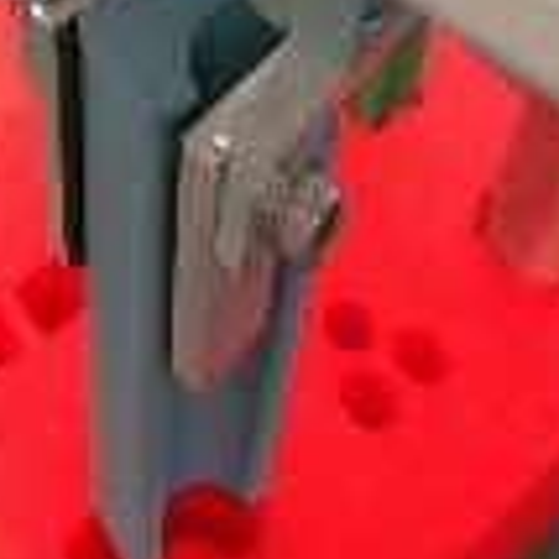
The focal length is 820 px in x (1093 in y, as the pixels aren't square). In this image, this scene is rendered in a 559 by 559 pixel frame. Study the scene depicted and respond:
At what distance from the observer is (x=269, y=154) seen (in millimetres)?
116

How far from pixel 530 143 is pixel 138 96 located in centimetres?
14.7

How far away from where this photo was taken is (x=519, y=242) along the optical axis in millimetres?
254

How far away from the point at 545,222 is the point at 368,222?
49 mm

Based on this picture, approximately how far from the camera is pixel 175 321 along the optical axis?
141 mm

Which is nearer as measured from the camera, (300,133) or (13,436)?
(300,133)

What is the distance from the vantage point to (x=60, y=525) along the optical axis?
18.7 centimetres

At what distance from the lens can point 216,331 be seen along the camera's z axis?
5.50 inches

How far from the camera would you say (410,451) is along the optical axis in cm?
21.6

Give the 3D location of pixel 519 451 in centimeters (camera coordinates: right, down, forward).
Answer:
(6.0, 3.4, 22.1)

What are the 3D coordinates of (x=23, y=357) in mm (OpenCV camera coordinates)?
(-69, 15, 214)

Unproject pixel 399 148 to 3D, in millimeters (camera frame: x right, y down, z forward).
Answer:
(37, -31, 285)

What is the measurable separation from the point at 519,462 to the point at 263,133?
13.1 cm

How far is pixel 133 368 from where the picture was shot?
0.153 m

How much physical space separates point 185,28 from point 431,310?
132 mm

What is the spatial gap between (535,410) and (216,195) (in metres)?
0.138

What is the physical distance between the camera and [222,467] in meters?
0.190

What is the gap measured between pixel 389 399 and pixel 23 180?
123 millimetres

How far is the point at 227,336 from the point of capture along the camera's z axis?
14.3 centimetres
